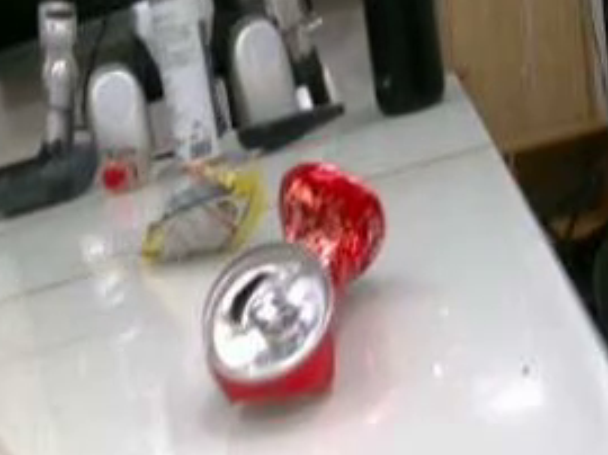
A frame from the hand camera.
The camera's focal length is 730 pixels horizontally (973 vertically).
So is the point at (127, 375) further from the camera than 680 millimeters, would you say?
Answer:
no
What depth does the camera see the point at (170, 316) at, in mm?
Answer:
408 millimeters
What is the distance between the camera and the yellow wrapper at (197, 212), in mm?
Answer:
473 millimeters
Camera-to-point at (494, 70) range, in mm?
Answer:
2213 millimeters
